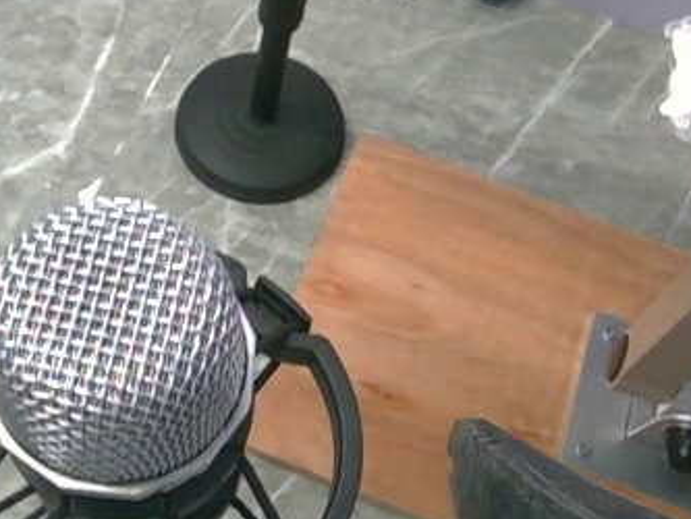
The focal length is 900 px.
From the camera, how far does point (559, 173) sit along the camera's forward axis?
623 mm

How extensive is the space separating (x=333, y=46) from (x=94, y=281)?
0.518m

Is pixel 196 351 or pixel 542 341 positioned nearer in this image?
pixel 196 351

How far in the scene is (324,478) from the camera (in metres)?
0.493

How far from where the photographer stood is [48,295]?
141 mm

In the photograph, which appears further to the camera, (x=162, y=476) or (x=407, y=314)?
(x=407, y=314)

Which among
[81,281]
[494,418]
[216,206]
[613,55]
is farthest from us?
[613,55]

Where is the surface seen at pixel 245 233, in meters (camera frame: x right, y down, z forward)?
(-0.063, -0.016, 0.561)

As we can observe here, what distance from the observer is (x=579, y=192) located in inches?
24.39

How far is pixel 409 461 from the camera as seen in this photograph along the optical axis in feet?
1.654

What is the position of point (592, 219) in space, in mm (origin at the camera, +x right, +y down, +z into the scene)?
(153, -24, 598)

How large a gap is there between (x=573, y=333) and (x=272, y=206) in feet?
0.646

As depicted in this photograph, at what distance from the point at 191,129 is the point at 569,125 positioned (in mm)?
257

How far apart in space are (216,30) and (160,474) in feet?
1.692

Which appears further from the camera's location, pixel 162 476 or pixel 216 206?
pixel 216 206

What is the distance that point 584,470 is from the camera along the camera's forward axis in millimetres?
518

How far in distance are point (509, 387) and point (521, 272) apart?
75mm

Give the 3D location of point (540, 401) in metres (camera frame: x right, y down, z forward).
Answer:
(0.110, 0.082, 0.534)

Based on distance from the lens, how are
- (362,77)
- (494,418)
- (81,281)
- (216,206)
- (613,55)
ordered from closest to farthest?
(81,281) → (494,418) → (216,206) → (362,77) → (613,55)

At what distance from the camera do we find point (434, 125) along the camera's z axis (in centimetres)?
62.3

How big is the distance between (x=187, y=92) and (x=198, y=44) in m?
0.051

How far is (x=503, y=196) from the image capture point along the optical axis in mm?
594

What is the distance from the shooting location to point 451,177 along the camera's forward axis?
0.593m
